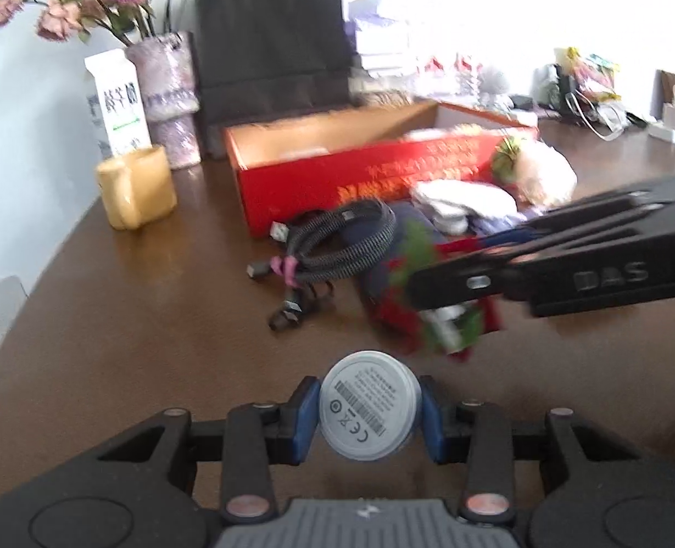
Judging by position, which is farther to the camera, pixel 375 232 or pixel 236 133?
pixel 236 133

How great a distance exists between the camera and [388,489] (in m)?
0.16

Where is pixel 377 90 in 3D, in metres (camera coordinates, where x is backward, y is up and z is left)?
(-0.683, 0.329, -0.066)

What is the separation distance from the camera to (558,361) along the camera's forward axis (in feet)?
0.68

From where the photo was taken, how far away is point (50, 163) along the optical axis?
681mm

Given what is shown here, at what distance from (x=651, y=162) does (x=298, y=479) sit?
0.72m

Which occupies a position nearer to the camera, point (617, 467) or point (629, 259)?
point (617, 467)

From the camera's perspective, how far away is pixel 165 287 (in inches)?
12.68

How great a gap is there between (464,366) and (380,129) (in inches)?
17.83

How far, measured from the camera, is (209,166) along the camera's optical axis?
0.65m

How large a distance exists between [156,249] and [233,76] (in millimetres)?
385

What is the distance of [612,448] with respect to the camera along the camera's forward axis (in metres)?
0.07

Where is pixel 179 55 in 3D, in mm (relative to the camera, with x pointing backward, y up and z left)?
(-575, 361, 268)

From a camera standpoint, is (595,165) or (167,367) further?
(595,165)

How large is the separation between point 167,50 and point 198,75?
7.6 cm

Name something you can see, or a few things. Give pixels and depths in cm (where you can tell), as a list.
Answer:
- clip [438, 315]: 16.5 cm
- round white charger plug [369, 412]: 12.6 cm
- coiled black cable [339, 242]
- open red box [372, 177]: 37.2 cm
- brown table [124, 315]: 29.3 cm
- yellow mug [136, 187]: 43.0 cm

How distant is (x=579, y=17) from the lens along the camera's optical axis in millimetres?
779

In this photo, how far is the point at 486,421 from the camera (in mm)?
90
